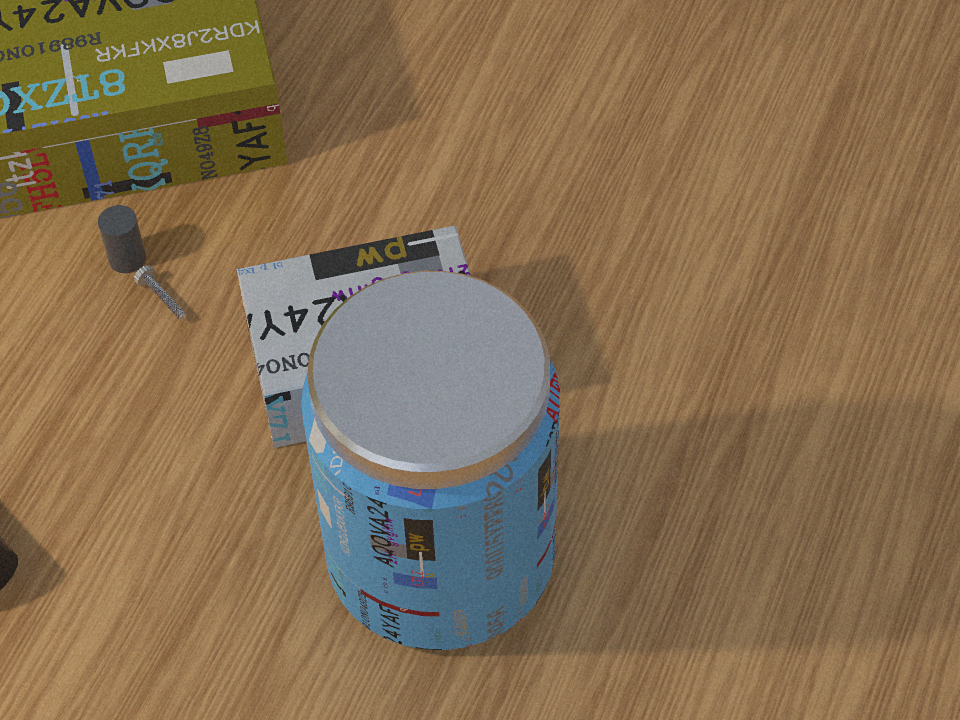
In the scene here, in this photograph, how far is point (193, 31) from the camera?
87.6 cm

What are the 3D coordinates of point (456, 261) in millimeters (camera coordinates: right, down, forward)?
(-10, -40, 822)

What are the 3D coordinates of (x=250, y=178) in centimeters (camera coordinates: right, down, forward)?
(-10.2, -8.1, 90.0)

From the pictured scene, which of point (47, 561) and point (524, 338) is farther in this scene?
point (47, 561)

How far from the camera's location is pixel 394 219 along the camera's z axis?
886mm

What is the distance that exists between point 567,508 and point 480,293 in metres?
0.14

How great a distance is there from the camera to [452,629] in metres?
0.75

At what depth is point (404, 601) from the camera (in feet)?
2.40

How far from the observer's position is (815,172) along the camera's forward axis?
2.944ft

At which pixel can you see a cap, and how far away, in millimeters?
(122,239), 852 millimeters

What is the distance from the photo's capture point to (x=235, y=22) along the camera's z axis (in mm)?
879

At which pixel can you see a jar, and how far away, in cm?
(434, 457), 66.2 cm

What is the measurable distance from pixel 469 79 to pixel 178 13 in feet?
0.45

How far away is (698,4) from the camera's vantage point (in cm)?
95.6

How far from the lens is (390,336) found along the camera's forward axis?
0.69 m

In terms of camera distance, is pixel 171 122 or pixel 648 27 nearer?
pixel 171 122

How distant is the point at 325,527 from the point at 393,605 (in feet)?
0.12

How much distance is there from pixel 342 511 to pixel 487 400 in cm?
6.9
